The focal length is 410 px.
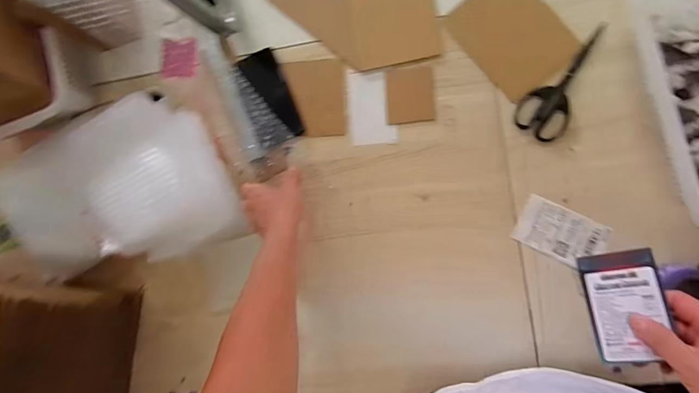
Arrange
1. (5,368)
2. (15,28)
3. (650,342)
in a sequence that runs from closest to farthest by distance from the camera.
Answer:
(650,342) < (5,368) < (15,28)

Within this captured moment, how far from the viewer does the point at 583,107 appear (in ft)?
1.91

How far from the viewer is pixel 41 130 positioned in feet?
2.48

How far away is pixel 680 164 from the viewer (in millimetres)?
469

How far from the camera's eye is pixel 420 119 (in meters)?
0.65

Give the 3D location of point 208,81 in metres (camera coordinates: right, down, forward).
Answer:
(-0.246, -0.205, 0.737)

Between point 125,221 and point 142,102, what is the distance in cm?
18.2

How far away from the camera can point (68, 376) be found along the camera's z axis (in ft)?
2.24

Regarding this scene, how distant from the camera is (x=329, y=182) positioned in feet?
2.25

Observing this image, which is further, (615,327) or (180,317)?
(180,317)

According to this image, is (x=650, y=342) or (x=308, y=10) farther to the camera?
(x=308, y=10)

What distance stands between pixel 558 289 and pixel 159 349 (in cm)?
69.1

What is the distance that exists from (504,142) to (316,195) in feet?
1.03

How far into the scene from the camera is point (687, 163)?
46.2 centimetres

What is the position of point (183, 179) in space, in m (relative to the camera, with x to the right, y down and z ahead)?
(-0.241, -0.027, 0.629)

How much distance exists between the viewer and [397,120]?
660 millimetres

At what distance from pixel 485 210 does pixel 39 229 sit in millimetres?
757

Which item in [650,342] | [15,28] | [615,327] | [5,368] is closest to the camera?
[650,342]

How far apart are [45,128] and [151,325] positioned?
1.278 feet

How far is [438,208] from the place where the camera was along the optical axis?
25.33 inches

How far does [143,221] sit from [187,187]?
0.252 ft

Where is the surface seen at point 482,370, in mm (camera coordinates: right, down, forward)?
(205, 266, 626)

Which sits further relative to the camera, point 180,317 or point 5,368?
point 180,317
